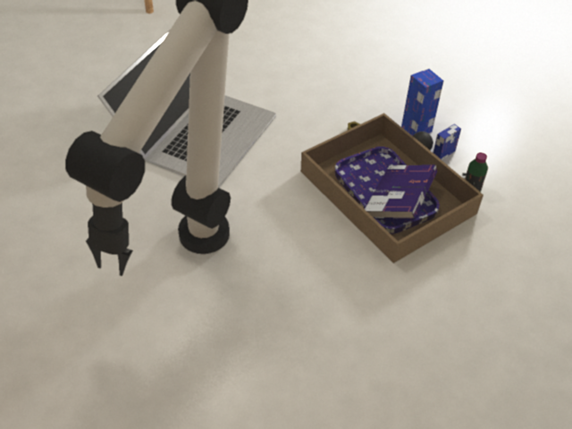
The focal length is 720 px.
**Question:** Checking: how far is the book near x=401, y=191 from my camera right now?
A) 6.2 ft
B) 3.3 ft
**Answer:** A) 6.2 ft

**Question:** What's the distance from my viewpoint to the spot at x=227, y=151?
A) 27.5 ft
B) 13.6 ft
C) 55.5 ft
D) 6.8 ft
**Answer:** D) 6.8 ft

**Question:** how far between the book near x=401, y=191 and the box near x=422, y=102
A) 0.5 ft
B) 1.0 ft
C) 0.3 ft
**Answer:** B) 1.0 ft

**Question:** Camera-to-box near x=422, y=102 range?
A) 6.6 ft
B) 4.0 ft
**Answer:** A) 6.6 ft

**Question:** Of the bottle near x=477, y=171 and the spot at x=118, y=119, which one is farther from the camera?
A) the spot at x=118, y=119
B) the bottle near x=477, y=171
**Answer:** B) the bottle near x=477, y=171

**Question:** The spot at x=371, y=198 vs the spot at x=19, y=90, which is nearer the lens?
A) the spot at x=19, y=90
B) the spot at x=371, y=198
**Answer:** B) the spot at x=371, y=198

